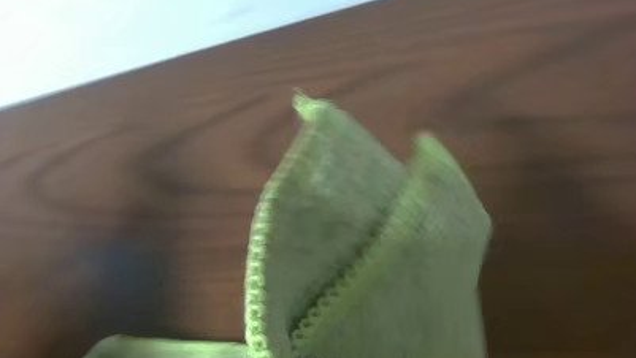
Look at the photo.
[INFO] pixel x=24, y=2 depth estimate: 41.3 centimeters
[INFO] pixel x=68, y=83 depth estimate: 46.9 centimeters
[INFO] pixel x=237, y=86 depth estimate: 35.1 centimeters
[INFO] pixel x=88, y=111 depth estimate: 41.6 centimeters
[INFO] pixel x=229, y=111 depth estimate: 33.8 centimeters
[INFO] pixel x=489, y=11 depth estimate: 29.4 centimeters
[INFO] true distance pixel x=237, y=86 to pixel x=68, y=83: 21.5 centimeters
